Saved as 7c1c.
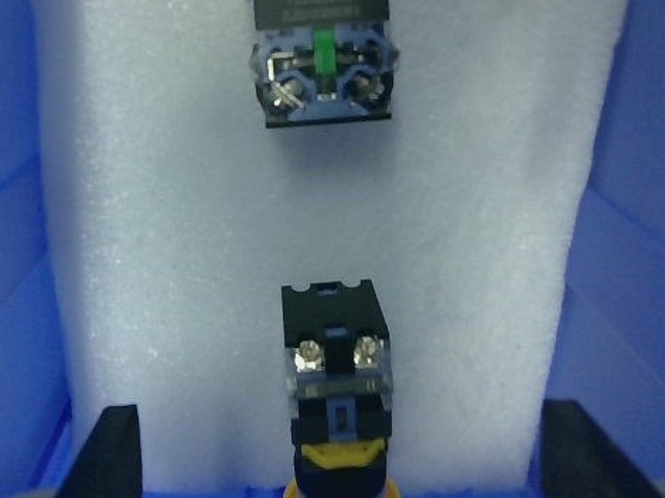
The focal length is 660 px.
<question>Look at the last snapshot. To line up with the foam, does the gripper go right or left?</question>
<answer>Left</answer>
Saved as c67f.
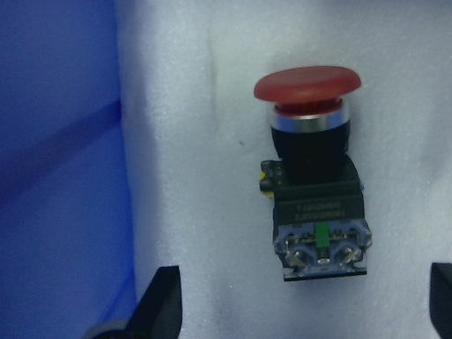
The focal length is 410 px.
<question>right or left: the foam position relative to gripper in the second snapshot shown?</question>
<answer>Right</answer>
